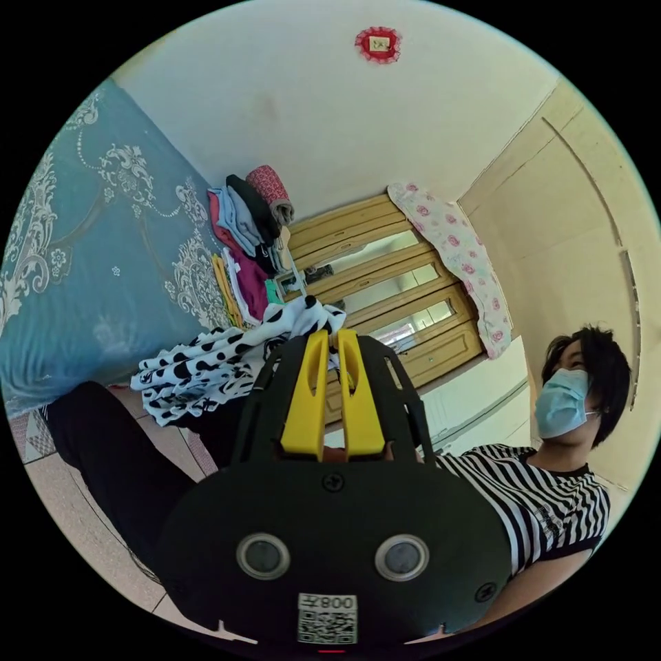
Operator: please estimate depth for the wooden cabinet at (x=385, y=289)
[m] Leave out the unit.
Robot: 1.960
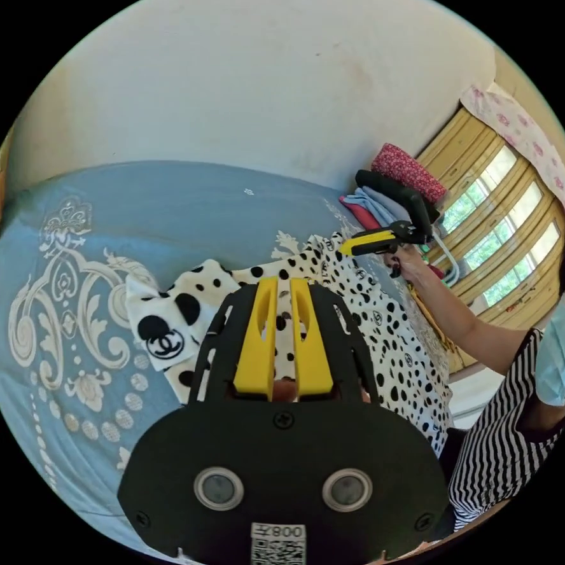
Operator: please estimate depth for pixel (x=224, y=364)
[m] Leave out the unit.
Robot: 0.068
